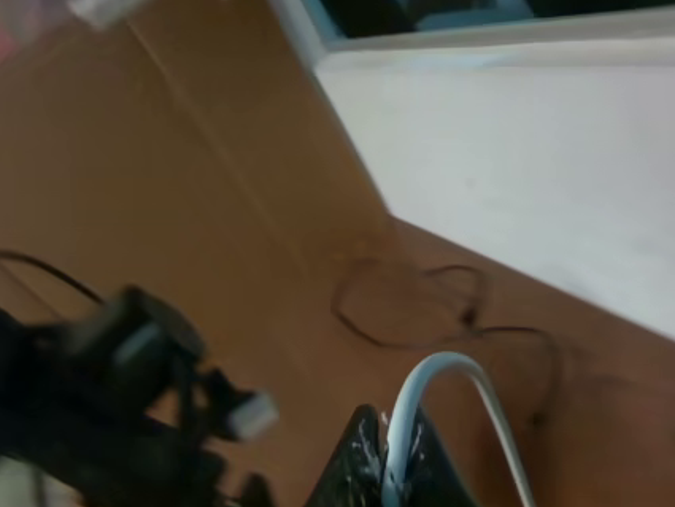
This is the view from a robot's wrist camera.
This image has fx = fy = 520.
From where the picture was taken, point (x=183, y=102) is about 0.873 metres away.
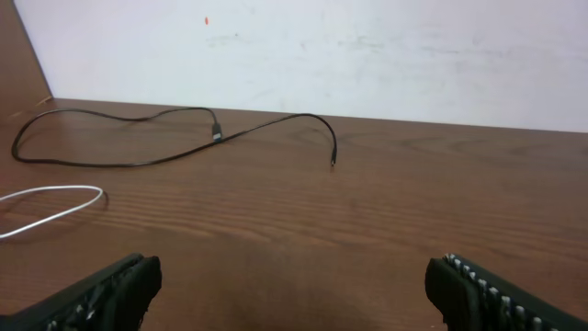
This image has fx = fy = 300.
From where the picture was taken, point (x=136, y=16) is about 0.534 metres away.
